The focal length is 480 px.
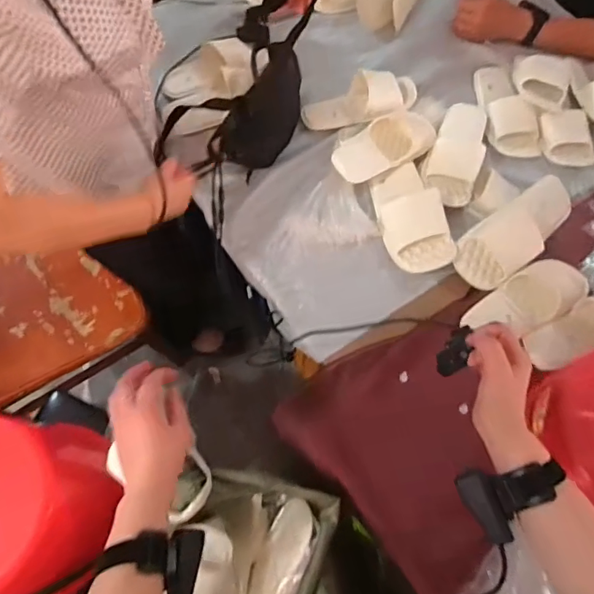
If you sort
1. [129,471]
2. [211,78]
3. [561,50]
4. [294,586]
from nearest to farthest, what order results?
[129,471]
[294,586]
[211,78]
[561,50]

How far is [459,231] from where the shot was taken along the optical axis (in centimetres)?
94.7

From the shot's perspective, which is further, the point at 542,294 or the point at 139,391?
the point at 542,294

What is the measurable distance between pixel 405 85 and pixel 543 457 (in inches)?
31.53

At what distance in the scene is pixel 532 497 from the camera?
0.464m

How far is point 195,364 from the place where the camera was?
152.0 centimetres

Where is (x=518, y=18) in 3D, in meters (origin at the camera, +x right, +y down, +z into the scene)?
(0.501, -0.630, 1.084)

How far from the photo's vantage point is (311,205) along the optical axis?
878 millimetres

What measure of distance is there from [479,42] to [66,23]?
0.965m

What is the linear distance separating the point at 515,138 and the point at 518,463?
770 millimetres

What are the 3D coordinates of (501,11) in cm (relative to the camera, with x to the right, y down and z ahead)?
(46.1, -64.3, 107.8)

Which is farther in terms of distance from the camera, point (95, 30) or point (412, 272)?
point (412, 272)

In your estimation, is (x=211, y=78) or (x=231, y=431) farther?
(x=231, y=431)

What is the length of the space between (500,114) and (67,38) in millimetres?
842

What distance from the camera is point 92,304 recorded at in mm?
1100

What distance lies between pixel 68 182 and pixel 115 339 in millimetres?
428

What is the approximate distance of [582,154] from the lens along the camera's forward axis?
1002mm

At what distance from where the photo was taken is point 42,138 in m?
0.640

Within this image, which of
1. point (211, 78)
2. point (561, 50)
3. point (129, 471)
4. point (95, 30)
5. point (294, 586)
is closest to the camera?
point (129, 471)

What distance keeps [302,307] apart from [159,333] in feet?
2.237

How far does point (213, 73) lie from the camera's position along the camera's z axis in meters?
1.013

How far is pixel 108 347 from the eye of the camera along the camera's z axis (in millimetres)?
1053

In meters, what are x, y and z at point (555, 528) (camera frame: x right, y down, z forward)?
(0.258, 0.230, 0.477)
